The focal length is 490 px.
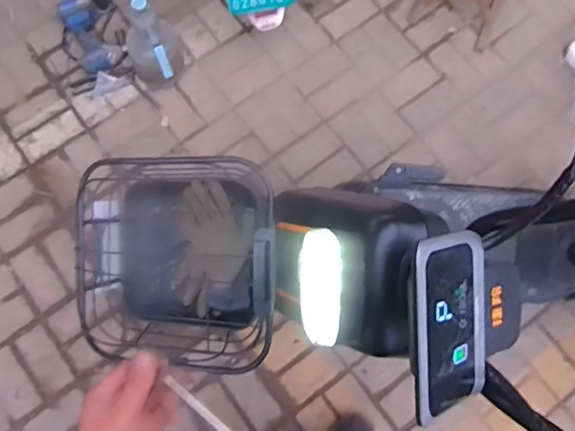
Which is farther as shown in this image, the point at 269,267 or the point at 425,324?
the point at 269,267

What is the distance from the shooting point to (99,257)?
79.2cm

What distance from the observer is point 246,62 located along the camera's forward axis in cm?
149.0

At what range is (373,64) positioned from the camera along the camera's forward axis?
1.51 m

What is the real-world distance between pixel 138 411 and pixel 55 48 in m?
1.36

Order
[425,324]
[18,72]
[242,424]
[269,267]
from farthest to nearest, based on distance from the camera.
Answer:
[18,72], [242,424], [269,267], [425,324]

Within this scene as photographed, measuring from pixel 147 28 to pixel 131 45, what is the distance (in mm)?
119

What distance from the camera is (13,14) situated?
1459 mm

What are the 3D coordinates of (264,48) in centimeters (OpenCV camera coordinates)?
(-7.5, -50.9, 149.6)

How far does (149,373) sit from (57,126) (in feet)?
3.90

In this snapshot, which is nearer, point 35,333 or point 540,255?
point 540,255

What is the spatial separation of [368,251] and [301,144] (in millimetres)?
878

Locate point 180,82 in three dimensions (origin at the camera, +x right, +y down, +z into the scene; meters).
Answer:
(-0.328, -0.403, 1.469)

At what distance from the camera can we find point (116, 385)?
43.6 cm

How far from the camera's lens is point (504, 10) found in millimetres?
1583

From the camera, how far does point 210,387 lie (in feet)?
4.18

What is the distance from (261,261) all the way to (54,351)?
88.6cm

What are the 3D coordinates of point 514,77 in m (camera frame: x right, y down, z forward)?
(0.687, -0.423, 1.572)

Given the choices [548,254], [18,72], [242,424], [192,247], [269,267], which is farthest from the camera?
[18,72]

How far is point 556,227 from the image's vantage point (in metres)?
1.08

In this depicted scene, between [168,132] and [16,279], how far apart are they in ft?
1.95

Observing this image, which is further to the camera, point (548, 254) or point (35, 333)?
point (35, 333)

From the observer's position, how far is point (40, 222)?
136.7 centimetres
